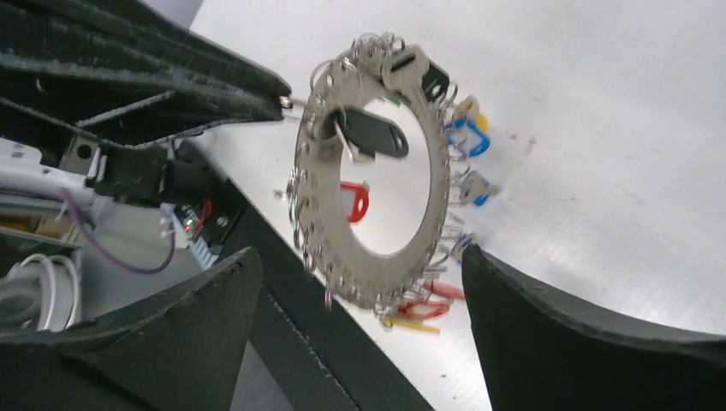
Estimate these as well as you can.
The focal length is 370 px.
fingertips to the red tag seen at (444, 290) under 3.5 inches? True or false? False.
